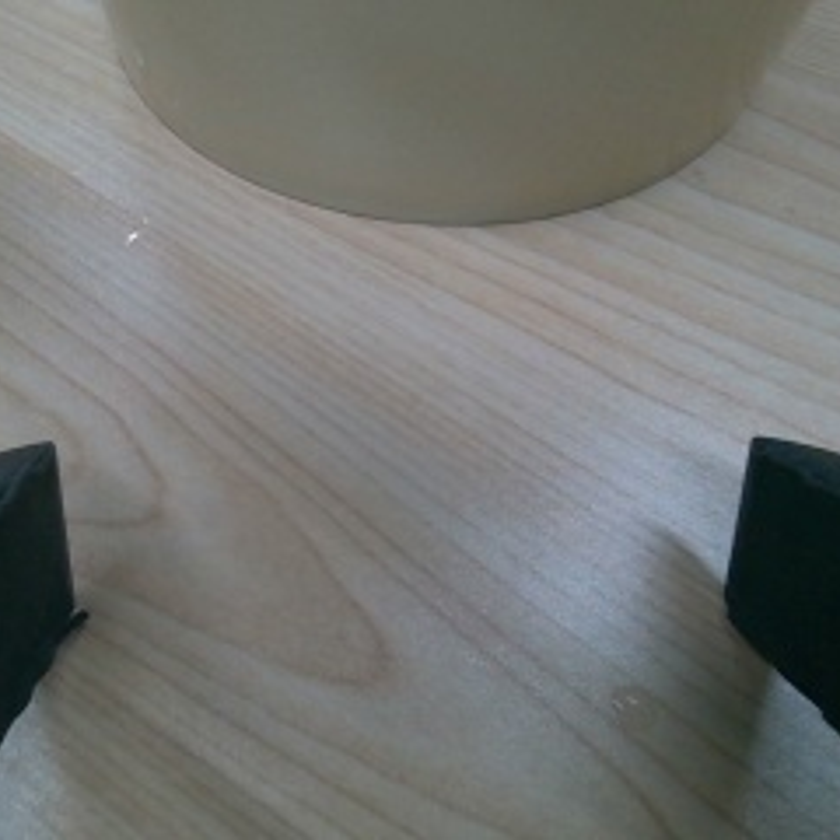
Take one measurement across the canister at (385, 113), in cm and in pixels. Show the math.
Actual size ~ 10.3 cm
Edge pixels: (155, 113), (740, 113)
Size in pixels = 740 - 155 = 585 px
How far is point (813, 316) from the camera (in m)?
0.120
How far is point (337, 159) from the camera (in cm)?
12.0
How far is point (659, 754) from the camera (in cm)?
9.0
